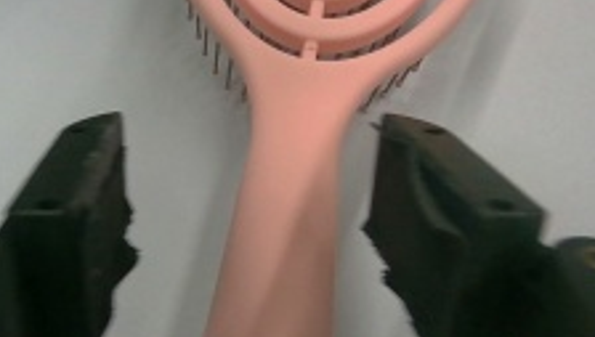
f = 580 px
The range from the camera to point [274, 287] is 99mm.
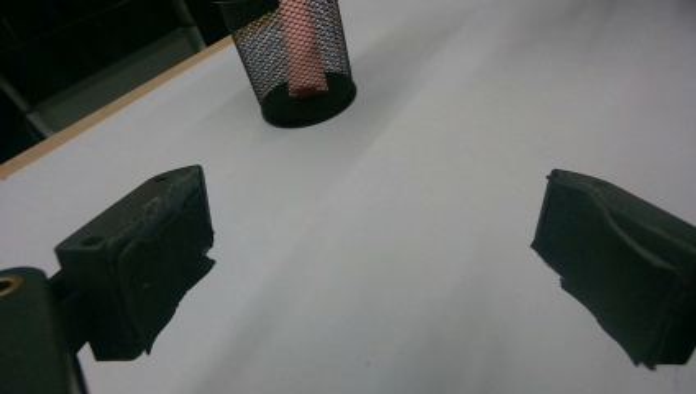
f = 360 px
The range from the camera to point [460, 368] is 131mm.
